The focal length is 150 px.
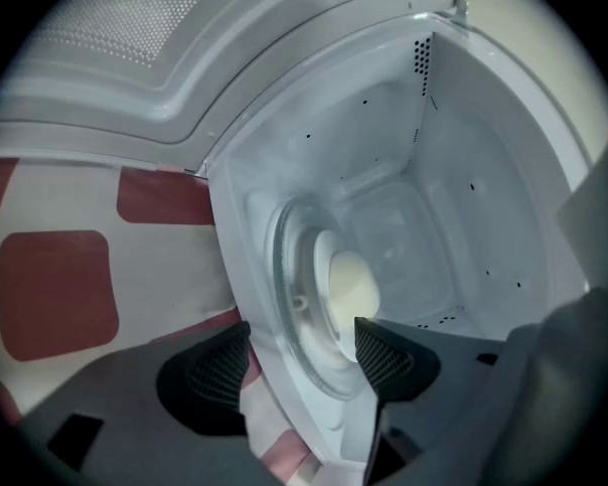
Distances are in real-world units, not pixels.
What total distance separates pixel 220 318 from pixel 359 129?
219 millimetres

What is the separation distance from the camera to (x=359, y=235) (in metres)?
0.304

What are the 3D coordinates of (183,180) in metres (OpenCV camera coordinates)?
(-0.109, -0.057, 0.110)

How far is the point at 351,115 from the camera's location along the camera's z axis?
0.355 ft

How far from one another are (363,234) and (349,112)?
23.4 cm

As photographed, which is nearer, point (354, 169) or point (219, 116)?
point (219, 116)

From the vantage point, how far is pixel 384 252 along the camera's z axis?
0.282 metres

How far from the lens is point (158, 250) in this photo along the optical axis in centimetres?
8.2

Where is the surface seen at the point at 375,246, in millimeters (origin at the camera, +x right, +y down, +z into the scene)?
(144, 6, 289)

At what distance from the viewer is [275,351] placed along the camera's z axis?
3.35 inches

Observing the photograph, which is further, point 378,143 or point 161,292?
point 378,143

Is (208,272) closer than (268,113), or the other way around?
(268,113)

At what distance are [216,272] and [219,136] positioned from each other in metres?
0.106

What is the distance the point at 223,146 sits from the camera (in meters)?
0.097

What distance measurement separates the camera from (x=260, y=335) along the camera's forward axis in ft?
0.294

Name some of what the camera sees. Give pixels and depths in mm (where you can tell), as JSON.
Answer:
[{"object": "glass turntable", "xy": [287, 286]}, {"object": "plate", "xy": [323, 261], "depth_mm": 150}]

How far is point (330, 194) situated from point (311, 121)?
177 millimetres

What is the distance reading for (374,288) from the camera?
5.98 inches
